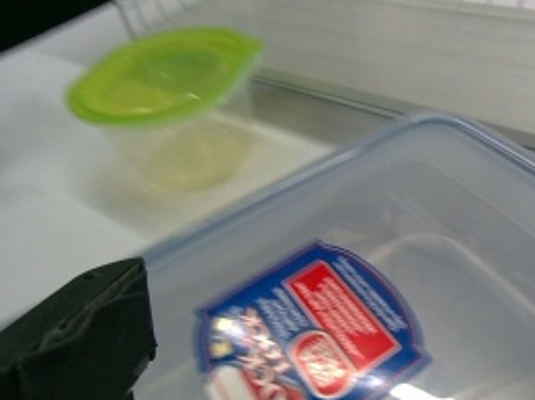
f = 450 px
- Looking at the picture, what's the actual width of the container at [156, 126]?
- approx. 12.0 centimeters
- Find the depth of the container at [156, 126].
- approx. 22.1 centimeters
